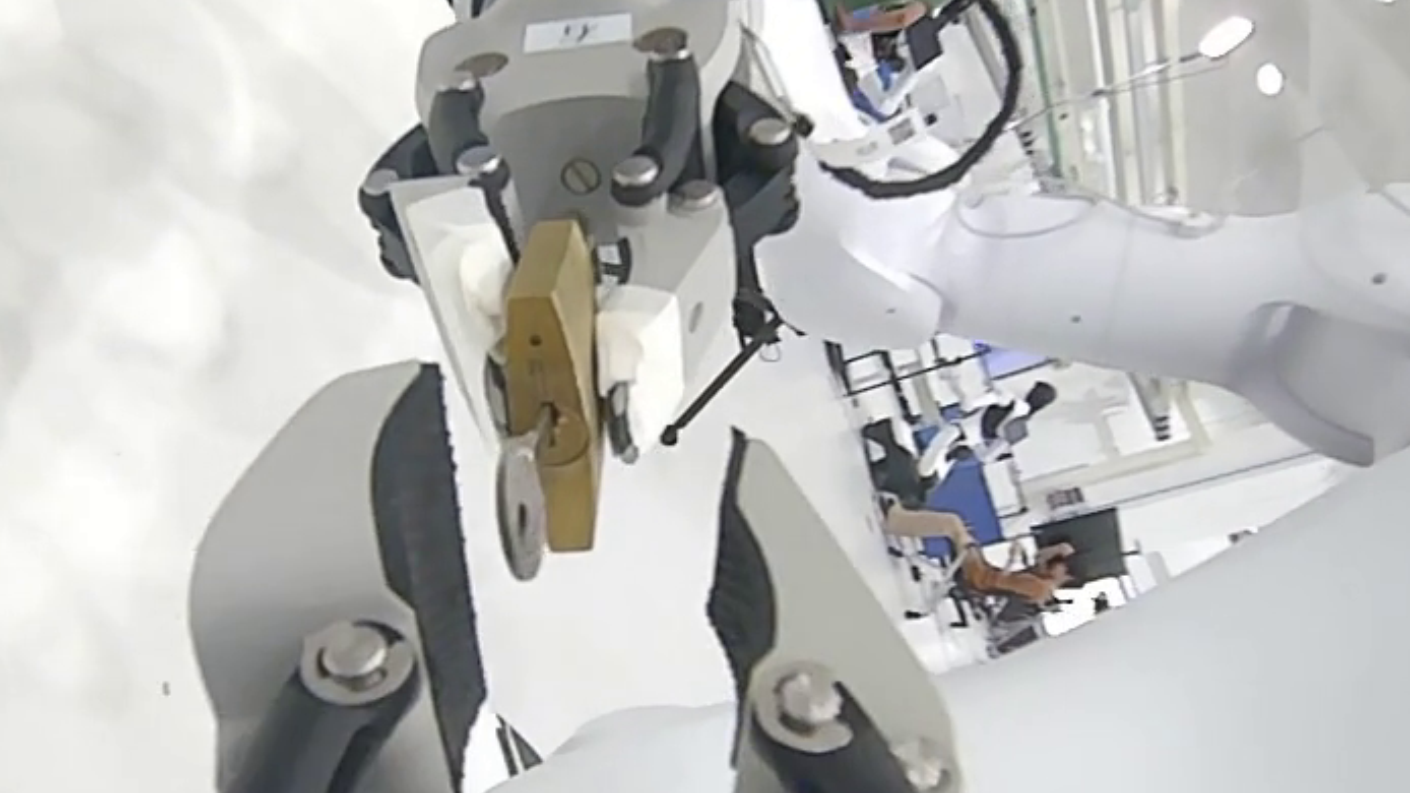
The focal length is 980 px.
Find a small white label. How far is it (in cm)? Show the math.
Location: (586, 31)
Opposite edges: (526, 40), (632, 26)
Size in pixels = √((632 - 526)² + (40 - 26)²) = 107 px
Real size ≈ 2.3 cm
Depth = focal length × real size / size in pixels = 980 × 2.3 / 107 = 21.1 cm
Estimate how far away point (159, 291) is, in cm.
33.3
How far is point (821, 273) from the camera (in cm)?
53.1
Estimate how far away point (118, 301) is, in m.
0.315
